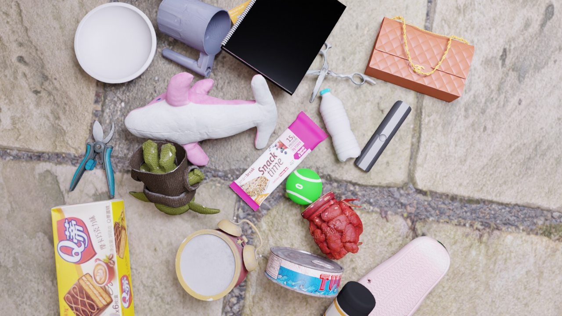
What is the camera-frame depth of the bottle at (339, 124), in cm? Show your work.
Edges: (324, 89), (351, 158)
Physical size across the line of sight ≈ 13.6 cm
Apparent size = √((351 - 324)² + (158 - 89)²) = 74 px
Focal length ≈ 400 px
Distance = focal length · physical size / apparent size = 400 · 13.6 / 74 = 73.5 cm
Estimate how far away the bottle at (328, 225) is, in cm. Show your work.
Edges: (325, 194), (354, 253)
Physical size across the line of sight ≈ 11.7 cm
Apparent size = √((354 - 325)² + (253 - 194)²) = 66 px
Distance = focal length · physical size / apparent size = 400 · 11.7 / 66 = 70.9 cm
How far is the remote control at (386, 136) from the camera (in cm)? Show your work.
Edges: (405, 103), (360, 168)
Physical size across the line of sight ≈ 14.8 cm
Apparent size = √((405 - 360)² + (168 - 103)²) = 79 px
Distance = focal length · physical size / apparent size = 400 · 14.8 / 79 = 74.9 cm
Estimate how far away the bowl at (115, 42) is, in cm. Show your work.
Edges: (74, 42), (156, 42)
Physical size across the line of sight ≈ 15.4 cm
Apparent size = 156 - 74 = 82 px
Distance = focal length · physical size / apparent size = 400 · 15.4 / 82 = 75.1 cm
